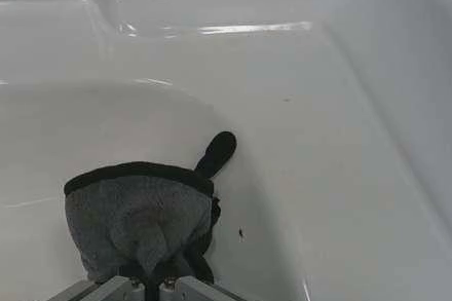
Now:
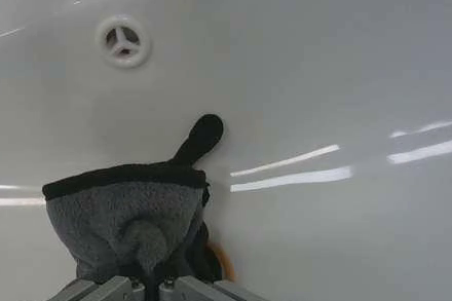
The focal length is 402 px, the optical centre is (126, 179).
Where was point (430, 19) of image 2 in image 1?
[43, 142]
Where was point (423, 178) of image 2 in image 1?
[54, 223]
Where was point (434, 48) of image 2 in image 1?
[49, 156]
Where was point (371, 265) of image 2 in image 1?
[21, 275]
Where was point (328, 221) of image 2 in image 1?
[3, 248]
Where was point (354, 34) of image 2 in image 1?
[8, 143]
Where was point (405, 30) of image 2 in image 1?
[32, 146]
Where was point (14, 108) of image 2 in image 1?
out of view
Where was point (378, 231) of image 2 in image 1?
[28, 254]
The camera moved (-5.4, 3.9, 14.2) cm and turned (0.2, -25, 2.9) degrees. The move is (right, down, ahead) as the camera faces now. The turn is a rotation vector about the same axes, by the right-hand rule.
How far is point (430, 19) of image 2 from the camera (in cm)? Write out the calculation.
In image 1: (43, 142)
Lens distortion: small
Corrected for the turn = (43, 142) rotated by (-0.2, 25, -2.9) degrees = (219, 143)
Parallax in x = 219 − 430 = -211 px
Pixels from centre = 219 − 126 = 93 px
Depth = (focal length × move right − pixels from centre × move ahead) / parallax = (402 × (-5.4) − 93 × 14.2) / (-211) = (-2170.8 − 1320.6) / (-211) = -3491.4 / (-211) = 16.5 cm
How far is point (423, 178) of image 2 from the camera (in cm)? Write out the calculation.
In image 1: (54, 223)
Lens distortion: small
Corrected for the turn = (54, 223) rotated by (-0.2, 25, -2.9) degrees = (235, 224)
Parallax in x = 235 − 423 = -188 px
Pixels from centre = 235 − 126 = 109 px
Depth = (focal length × move right − pixels from centre × move ahead) / parallax = (402 × (-5.4) − 109 × 14.2) / (-188) = (-2170.8 − 1547.8) / (-188) = -3718.6 / (-188) = 19.8 cm
